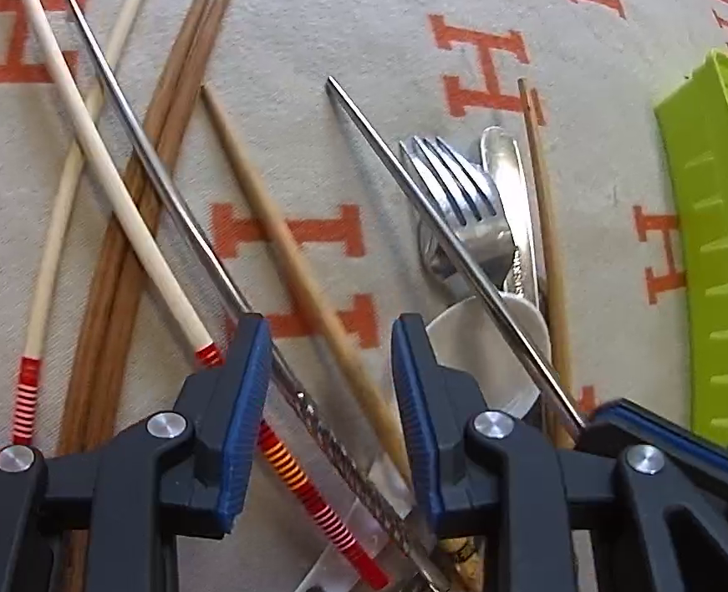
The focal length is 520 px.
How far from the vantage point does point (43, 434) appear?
12.3 centimetres

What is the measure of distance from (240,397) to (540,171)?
0.137 m

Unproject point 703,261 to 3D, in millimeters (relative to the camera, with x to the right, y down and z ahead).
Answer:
(159, -8, 203)

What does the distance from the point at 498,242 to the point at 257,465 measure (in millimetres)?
100

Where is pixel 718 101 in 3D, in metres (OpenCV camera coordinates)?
(0.163, -0.077, 0.180)

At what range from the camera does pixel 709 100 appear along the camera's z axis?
7.29 inches

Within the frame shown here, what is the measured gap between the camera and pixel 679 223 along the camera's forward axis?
0.217 metres

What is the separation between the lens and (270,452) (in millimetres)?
133

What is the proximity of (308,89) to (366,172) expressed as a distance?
0.034 m

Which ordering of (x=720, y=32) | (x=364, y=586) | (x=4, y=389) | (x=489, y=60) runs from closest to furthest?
(x=4, y=389) → (x=364, y=586) → (x=489, y=60) → (x=720, y=32)

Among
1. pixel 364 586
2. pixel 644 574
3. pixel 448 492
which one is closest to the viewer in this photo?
pixel 644 574

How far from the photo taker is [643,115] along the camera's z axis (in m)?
0.216

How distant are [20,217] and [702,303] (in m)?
0.272

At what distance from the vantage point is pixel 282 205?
152 millimetres

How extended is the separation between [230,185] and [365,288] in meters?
0.052

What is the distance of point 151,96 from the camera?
14.0 cm

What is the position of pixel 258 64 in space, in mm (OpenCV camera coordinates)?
(-34, -74, 152)

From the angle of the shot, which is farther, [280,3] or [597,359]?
[597,359]

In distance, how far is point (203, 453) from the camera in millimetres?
78

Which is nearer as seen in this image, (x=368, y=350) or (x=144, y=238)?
(x=144, y=238)

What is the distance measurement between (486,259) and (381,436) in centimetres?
6.2

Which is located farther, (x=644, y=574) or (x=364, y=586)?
(x=364, y=586)

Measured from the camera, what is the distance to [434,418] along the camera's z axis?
0.086 m
